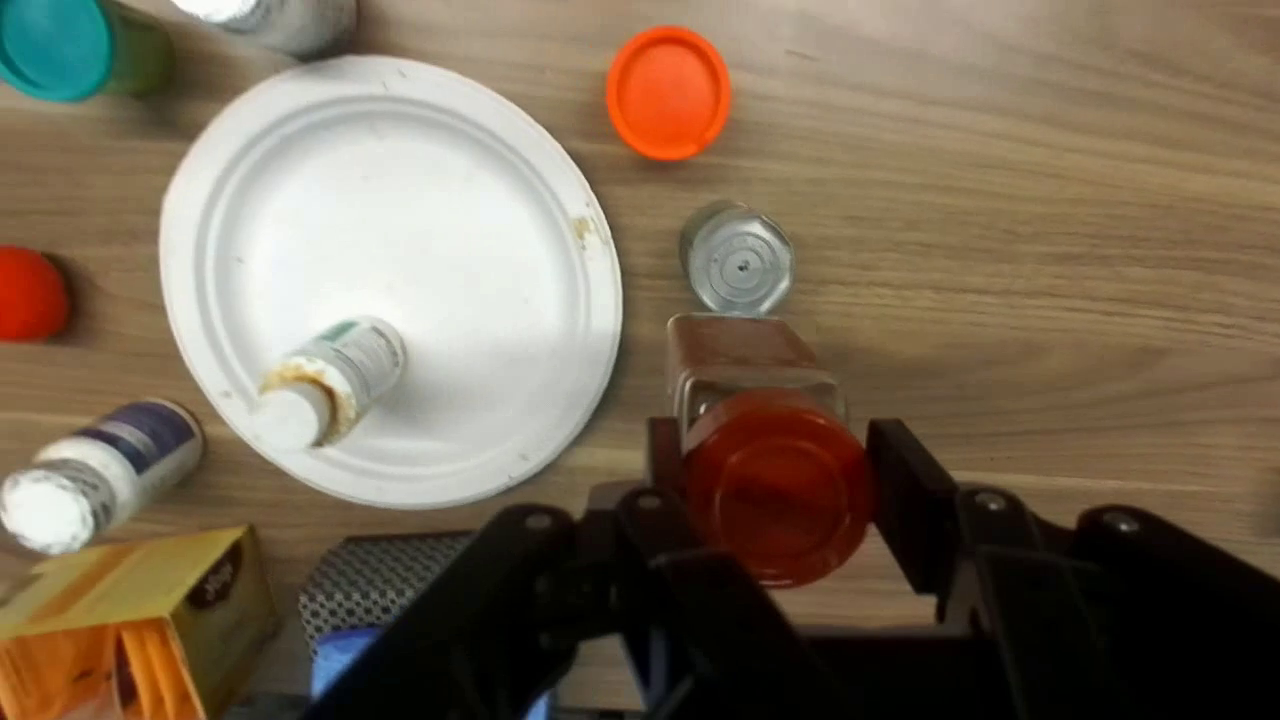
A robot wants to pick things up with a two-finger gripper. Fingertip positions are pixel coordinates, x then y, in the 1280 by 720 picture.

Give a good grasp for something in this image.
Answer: [[269, 335], [374, 443]]

